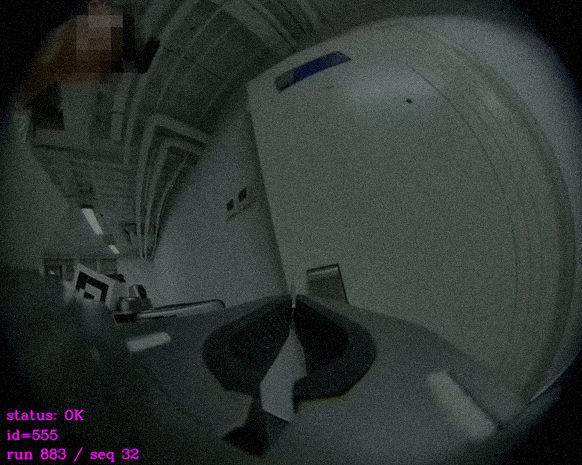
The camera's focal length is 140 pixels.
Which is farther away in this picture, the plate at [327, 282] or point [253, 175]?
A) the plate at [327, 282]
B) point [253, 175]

B)

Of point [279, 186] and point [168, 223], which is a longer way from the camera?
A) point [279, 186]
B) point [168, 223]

B)

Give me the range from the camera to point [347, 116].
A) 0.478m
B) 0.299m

B)

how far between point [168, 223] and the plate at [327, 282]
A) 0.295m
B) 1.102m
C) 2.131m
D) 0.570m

C)

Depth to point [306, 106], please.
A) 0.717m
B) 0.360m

B)

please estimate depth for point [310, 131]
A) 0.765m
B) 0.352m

B)

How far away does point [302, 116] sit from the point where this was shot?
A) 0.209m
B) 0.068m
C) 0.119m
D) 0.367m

D)

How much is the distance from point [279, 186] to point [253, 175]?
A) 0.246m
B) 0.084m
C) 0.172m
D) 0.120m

A)

